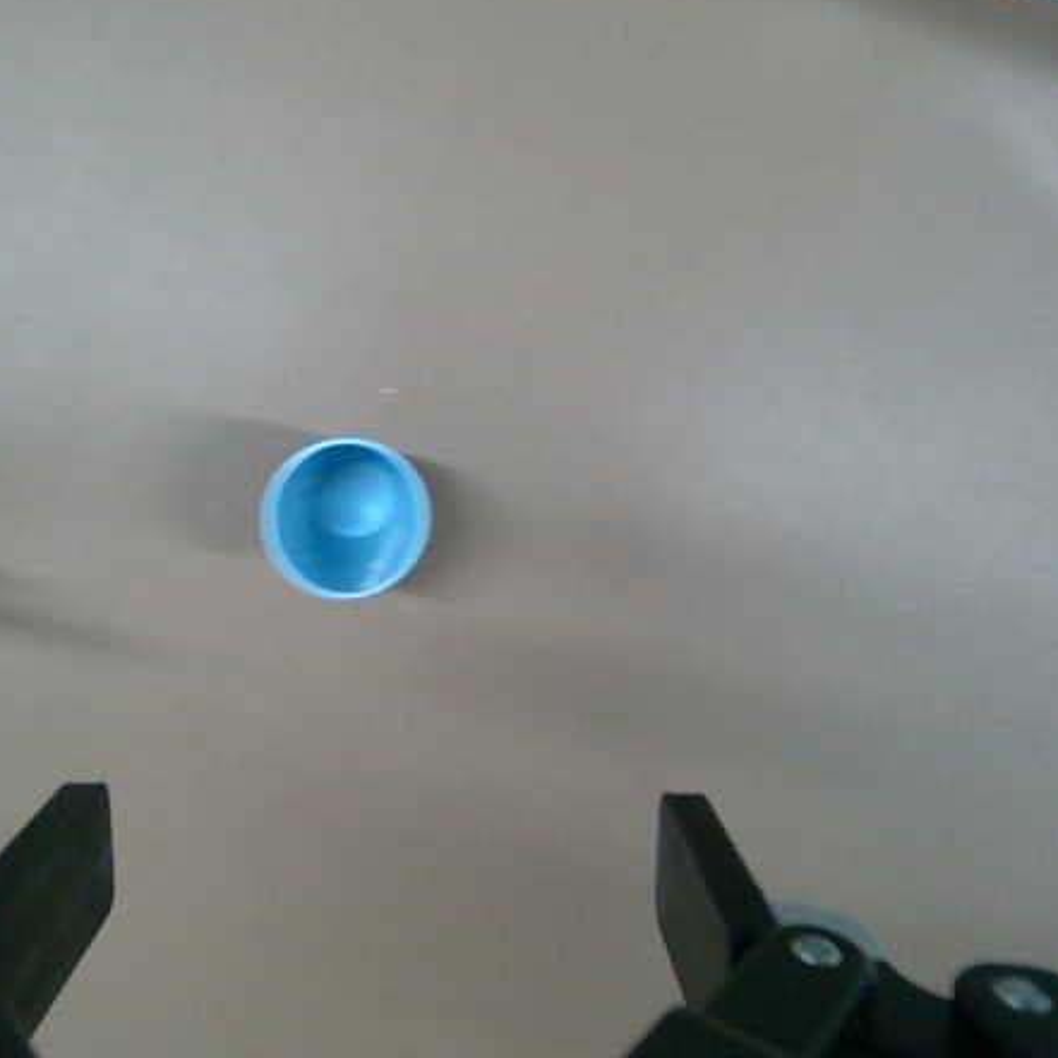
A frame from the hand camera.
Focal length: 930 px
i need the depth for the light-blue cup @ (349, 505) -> About 55.4 centimeters
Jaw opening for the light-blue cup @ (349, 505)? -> About 9.5 centimeters
